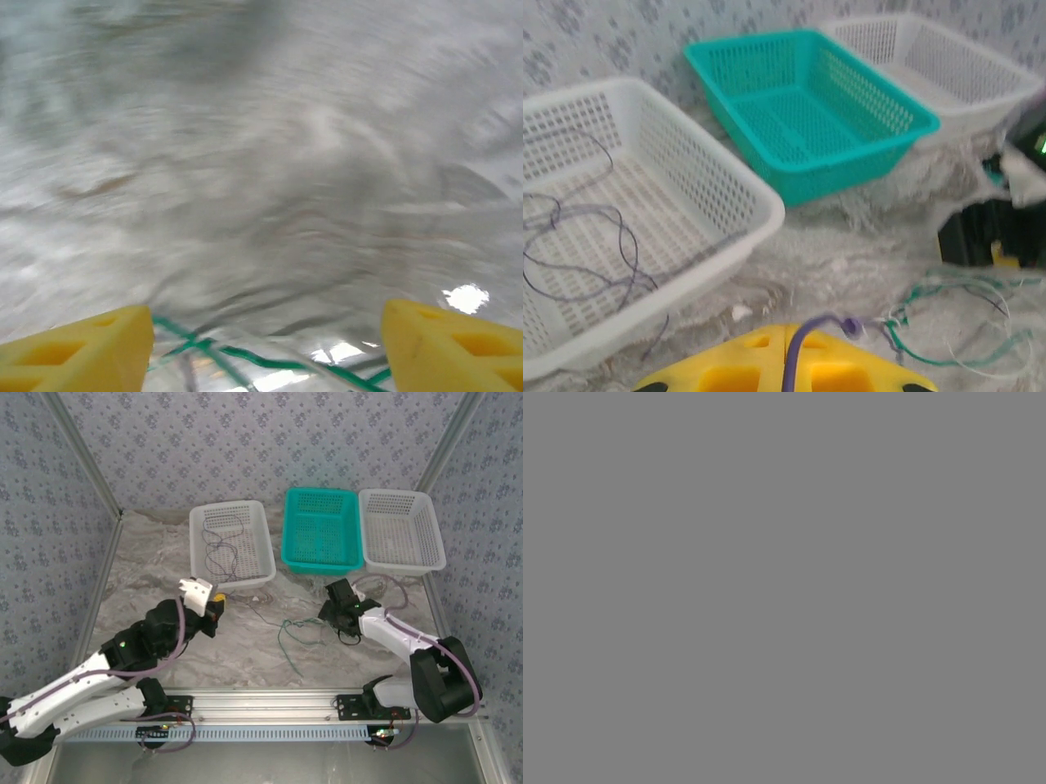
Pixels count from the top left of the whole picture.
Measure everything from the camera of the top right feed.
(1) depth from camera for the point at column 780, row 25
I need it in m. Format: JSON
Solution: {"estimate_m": 0.718}
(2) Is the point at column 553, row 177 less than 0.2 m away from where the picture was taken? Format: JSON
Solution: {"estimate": false}
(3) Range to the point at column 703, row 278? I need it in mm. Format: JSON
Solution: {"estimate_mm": 299}
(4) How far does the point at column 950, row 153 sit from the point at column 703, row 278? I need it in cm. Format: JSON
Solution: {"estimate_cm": 50.2}
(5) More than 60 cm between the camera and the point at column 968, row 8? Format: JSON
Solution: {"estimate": true}
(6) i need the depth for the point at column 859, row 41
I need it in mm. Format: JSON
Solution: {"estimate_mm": 784}
